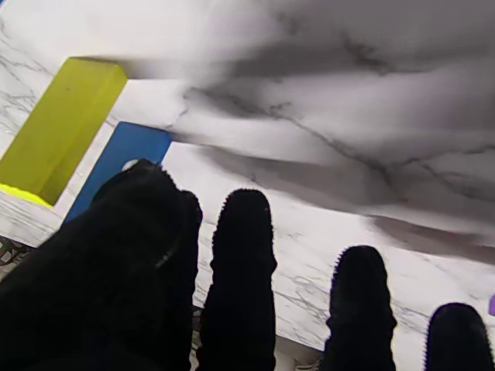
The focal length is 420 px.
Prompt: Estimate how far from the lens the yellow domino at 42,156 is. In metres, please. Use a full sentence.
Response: The estimated depth of the yellow domino at 42,156 from the camera is 0.112 metres.

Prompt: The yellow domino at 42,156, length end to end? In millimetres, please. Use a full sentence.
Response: The longest side of the yellow domino at 42,156 is approximately 44 millimetres.

